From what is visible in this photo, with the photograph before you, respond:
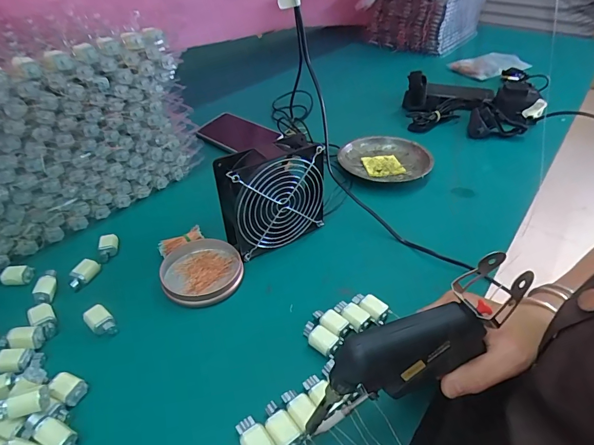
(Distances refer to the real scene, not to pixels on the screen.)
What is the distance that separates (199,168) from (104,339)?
30.2 cm

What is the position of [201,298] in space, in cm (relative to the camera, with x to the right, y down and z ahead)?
(-9.9, 7.8, 38.2)

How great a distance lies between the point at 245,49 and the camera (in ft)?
3.552

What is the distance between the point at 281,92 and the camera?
3.013 feet

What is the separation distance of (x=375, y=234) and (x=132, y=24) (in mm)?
455

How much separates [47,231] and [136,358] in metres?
0.222

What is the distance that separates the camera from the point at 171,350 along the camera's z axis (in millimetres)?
358

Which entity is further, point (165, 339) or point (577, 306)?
point (165, 339)

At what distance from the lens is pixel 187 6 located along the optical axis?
0.833 metres

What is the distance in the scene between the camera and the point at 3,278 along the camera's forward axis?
16.09 inches

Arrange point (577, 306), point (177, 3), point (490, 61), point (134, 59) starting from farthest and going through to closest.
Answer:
point (490, 61) > point (177, 3) > point (134, 59) > point (577, 306)

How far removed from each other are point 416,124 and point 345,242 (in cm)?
34.7

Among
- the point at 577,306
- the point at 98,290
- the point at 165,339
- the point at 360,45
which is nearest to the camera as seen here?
the point at 577,306

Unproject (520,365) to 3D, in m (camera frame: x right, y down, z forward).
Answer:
(0.163, 0.104, 0.269)

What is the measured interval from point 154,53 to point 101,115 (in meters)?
0.105

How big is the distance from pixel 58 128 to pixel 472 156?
62.2 centimetres

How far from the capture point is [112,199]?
50.6cm

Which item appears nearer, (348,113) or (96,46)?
(96,46)

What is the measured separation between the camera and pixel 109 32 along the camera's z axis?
0.487 meters

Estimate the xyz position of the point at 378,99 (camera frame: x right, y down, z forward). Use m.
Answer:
(0.228, -0.344, 1.035)

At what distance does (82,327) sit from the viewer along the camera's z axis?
1.219ft

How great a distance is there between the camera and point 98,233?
18.68 inches
